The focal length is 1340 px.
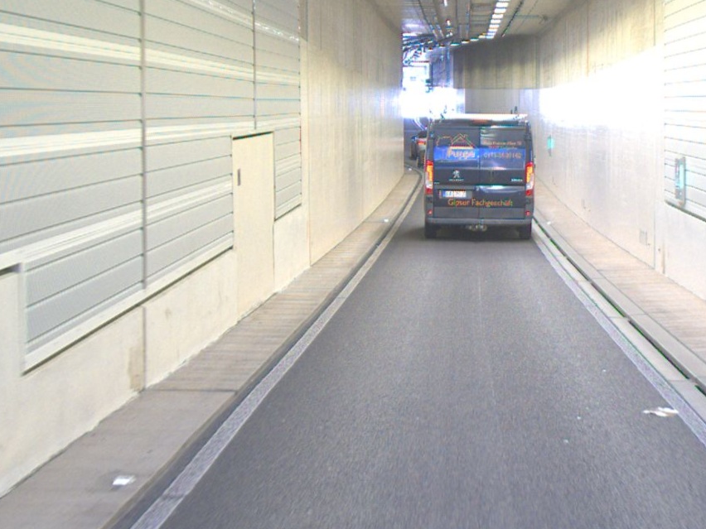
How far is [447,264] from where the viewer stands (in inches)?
799

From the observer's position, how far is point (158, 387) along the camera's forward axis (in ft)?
30.7

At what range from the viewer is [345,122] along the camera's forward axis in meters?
24.6

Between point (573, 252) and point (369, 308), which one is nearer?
point (369, 308)

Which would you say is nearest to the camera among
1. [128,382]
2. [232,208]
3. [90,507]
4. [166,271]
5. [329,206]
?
[90,507]

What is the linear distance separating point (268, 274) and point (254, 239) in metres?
0.94

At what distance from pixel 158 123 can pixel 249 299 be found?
4183mm

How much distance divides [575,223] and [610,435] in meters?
21.3

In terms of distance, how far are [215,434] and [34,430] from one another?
1.45 meters

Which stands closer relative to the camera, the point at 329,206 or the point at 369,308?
the point at 369,308

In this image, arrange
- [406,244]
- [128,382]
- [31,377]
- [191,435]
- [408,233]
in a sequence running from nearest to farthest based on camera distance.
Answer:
[31,377], [191,435], [128,382], [406,244], [408,233]

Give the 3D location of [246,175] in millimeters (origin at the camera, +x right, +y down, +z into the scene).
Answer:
(-1038, -837, 13312)

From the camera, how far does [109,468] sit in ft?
22.9

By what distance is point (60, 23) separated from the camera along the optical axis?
279 inches

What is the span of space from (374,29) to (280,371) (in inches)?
881

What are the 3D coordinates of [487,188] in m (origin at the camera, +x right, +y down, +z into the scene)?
(2.39, -1.29, 23.74)

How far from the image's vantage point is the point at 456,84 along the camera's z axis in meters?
72.7

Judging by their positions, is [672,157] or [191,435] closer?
[191,435]

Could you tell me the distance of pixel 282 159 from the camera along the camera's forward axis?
51.4 ft

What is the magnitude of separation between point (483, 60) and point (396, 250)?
41610 millimetres

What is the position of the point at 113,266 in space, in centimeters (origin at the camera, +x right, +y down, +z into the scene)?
(-142, 0, 821)

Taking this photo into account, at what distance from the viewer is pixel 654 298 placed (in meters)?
15.3

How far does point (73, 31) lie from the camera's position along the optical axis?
24.2ft
